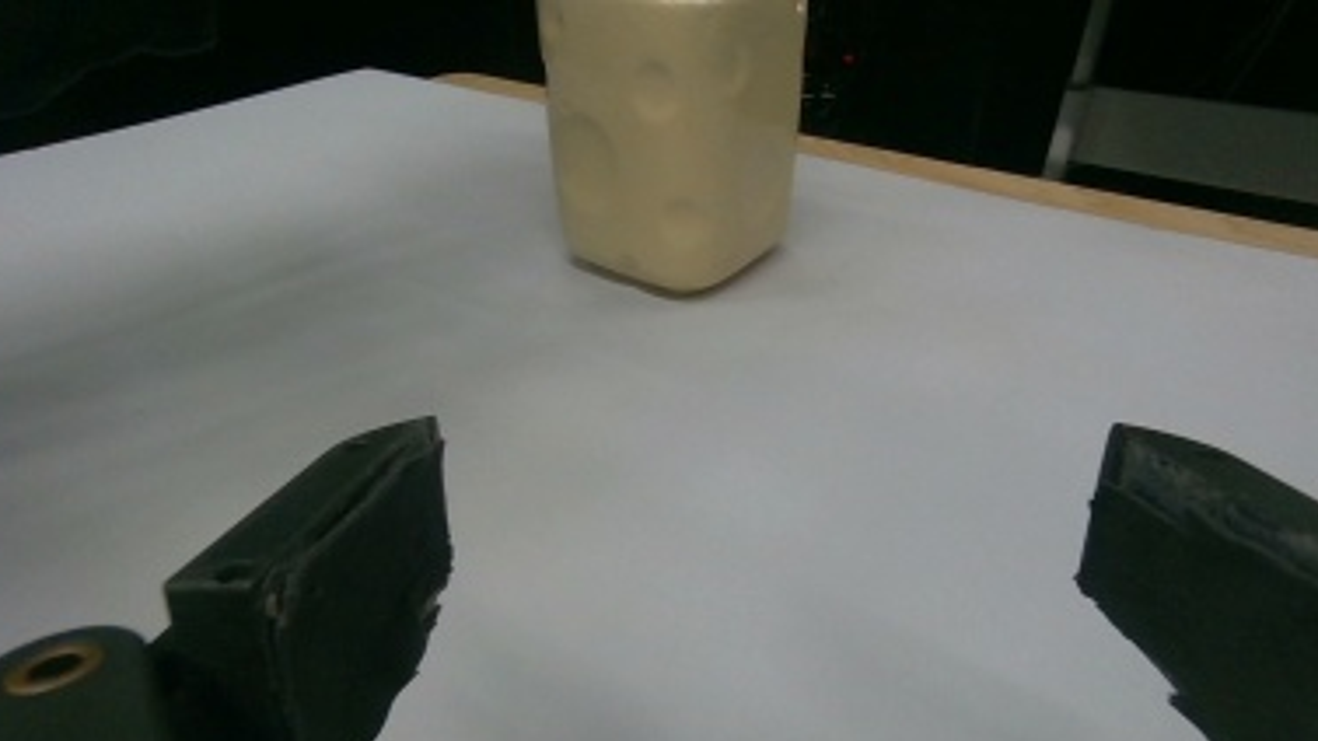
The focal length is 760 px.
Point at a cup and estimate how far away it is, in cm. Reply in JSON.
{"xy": [676, 141], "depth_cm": 26.8}
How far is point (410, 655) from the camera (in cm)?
8.2
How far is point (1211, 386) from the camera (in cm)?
26.0
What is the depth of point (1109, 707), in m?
0.165
